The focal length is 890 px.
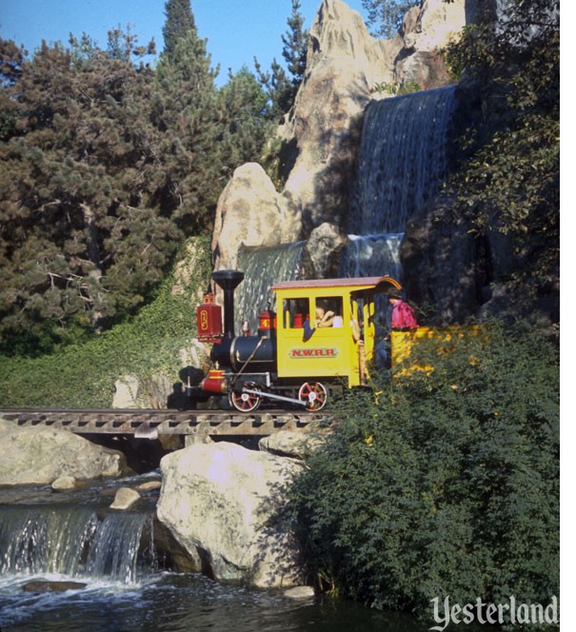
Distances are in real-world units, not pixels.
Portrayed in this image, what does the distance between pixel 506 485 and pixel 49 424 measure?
34.6 ft

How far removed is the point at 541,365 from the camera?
891cm

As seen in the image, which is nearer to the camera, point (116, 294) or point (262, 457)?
point (262, 457)

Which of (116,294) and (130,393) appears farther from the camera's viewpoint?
(116,294)

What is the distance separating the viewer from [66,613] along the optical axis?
9.56m

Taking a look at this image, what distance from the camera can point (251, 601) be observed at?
9477 mm

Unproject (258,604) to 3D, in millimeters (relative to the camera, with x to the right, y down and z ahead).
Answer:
(-309, 3026, 9336)

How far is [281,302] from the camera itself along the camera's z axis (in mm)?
14078

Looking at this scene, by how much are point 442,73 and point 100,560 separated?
87.7 feet

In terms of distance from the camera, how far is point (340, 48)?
107 feet

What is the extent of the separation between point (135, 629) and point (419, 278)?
10.6 m

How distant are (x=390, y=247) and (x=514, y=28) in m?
7.28

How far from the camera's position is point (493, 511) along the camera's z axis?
316 inches

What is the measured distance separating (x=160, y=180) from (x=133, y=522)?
16.1 metres

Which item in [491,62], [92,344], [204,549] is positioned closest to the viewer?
[204,549]

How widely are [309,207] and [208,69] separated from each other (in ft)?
23.6

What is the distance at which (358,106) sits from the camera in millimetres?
25781

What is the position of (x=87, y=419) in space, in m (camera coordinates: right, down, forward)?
(-3.63, 1.87, 16.12)

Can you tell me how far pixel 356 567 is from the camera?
356 inches

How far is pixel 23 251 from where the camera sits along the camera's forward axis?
24969mm

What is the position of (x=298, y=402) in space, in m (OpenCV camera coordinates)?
(0.17, 1.39, 14.35)

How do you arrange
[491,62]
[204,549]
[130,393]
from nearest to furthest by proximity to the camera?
[204,549] < [491,62] < [130,393]

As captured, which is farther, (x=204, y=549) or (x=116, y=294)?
(x=116, y=294)
